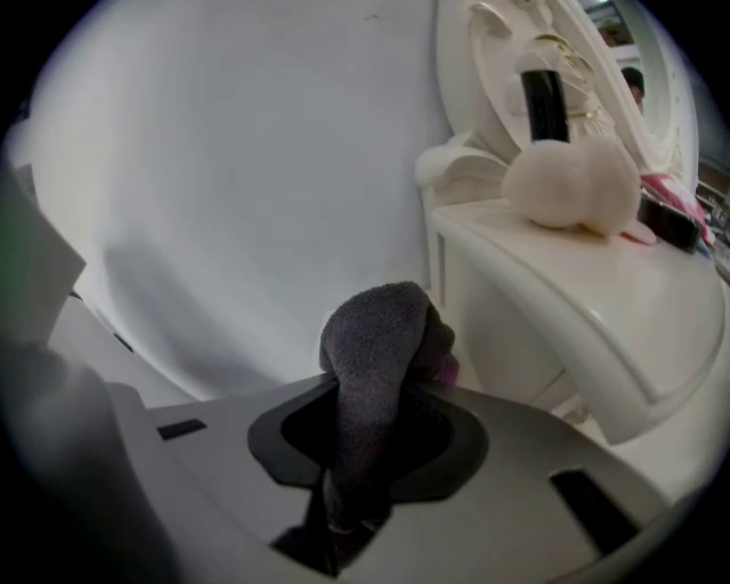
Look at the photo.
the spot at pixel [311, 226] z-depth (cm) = 14.5
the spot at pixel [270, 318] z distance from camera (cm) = 20.5
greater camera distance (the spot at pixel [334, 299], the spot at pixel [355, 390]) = spot at pixel [334, 299]
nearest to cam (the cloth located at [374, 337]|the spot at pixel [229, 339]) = cloth located at [374, 337]
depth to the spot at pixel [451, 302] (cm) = 12.5
